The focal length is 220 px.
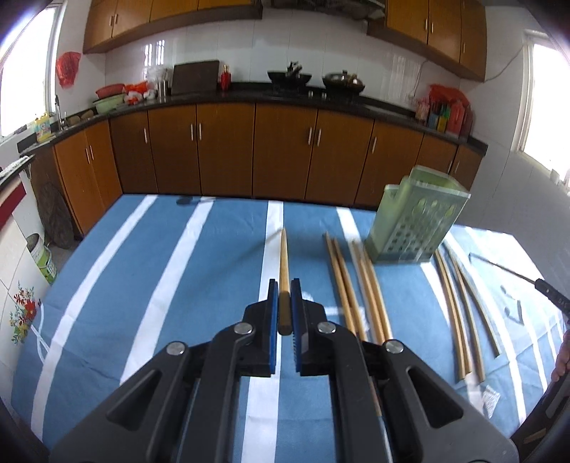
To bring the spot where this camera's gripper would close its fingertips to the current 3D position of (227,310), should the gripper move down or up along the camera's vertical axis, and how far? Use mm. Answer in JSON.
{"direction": "down", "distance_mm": 55}

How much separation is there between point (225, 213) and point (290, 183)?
3.889 feet

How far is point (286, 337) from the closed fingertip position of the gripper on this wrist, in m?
0.12

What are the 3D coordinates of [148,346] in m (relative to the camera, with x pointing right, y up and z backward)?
(-0.147, -0.123, -0.179)

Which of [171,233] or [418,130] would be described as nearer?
[171,233]

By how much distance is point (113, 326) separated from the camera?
183 millimetres

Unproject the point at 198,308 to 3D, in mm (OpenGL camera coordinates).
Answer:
(-99, -89, -230)

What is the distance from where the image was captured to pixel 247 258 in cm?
30.4

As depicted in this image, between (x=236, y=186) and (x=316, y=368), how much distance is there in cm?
155.1

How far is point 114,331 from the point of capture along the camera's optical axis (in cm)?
17.9

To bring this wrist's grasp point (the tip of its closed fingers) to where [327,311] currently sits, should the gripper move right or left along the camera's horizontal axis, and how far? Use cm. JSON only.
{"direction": "right", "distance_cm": 5.2}

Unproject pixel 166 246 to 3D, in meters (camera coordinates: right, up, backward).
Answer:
(-0.180, -0.022, -0.299)

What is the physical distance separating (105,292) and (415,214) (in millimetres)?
435

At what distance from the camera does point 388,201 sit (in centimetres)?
27.9

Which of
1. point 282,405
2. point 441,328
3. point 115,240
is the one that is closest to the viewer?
point 282,405

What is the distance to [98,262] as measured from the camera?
249mm

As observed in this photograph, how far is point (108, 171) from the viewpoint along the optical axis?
1255 millimetres

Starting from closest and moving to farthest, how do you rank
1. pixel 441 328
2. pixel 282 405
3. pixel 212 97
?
pixel 282 405 < pixel 441 328 < pixel 212 97

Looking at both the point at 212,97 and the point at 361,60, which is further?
the point at 361,60

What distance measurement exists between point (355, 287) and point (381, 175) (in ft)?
4.67

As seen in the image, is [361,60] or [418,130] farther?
[361,60]

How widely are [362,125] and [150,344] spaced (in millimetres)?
1485

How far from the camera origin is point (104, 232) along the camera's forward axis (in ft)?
0.99

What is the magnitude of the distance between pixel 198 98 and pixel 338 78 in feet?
3.13

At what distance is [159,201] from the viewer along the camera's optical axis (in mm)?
391

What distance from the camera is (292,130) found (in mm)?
1278

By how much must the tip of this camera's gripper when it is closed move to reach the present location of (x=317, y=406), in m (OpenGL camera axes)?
(0.032, -0.130, -0.026)
